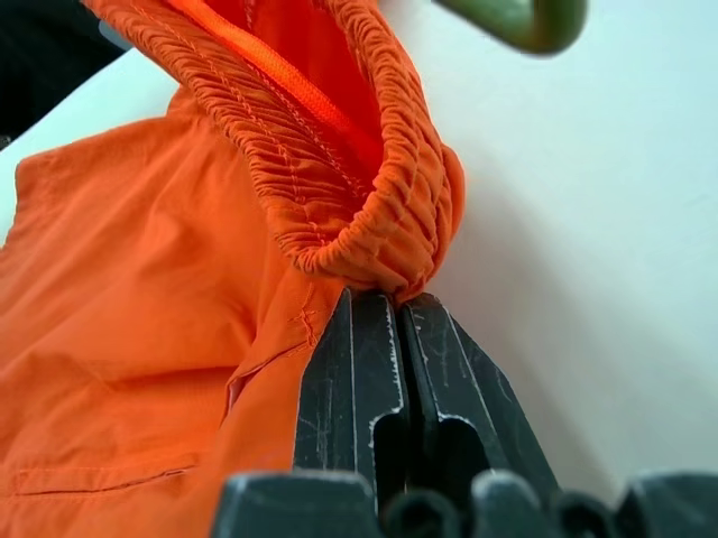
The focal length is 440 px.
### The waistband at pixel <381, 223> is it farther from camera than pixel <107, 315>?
No.

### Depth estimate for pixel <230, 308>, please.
16.1 cm.

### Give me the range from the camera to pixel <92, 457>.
14.9 cm.

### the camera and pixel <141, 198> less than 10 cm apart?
No.

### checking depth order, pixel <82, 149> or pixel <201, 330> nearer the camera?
Pixel <201, 330>.

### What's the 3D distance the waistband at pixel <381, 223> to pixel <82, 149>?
27.4 cm.

